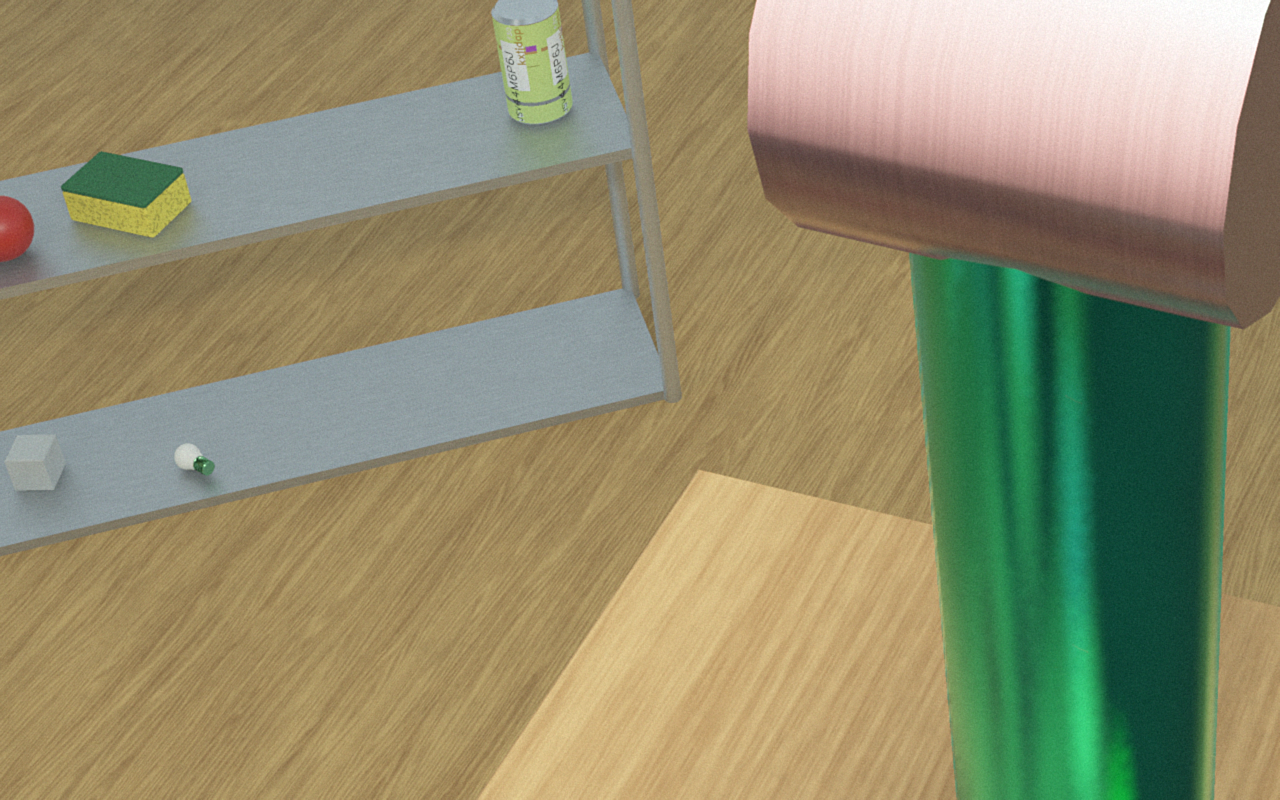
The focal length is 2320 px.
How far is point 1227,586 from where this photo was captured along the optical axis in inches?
85.76

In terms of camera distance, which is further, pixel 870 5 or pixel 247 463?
pixel 247 463

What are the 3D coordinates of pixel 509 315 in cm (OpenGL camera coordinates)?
(-14.7, 9.5, -261.4)

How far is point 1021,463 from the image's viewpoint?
0.538 meters

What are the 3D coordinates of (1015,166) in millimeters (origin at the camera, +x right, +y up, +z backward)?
(75, 47, -465)

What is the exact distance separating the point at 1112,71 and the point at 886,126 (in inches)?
1.96

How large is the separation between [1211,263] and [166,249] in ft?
6.142

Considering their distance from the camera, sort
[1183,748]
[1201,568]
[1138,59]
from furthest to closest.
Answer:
[1183,748] > [1201,568] > [1138,59]

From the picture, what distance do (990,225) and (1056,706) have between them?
6.52 inches

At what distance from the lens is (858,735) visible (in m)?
1.117

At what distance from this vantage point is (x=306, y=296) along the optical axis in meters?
2.708

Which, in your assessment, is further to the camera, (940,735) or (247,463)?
(247,463)

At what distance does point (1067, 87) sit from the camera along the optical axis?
45.3 centimetres

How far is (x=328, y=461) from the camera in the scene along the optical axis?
2449 millimetres

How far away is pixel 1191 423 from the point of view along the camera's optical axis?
0.538m

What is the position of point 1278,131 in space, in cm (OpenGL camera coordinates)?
(12.9, 5.4, -46.8)

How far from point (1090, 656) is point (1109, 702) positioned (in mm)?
19

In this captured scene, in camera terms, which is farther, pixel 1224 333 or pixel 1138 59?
pixel 1224 333

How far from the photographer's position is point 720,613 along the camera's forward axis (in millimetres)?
1192

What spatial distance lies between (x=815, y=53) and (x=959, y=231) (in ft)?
0.159

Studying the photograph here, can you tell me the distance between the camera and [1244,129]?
0.443m

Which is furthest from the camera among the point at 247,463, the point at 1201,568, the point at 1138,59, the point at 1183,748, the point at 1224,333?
the point at 247,463

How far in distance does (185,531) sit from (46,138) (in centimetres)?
86.3
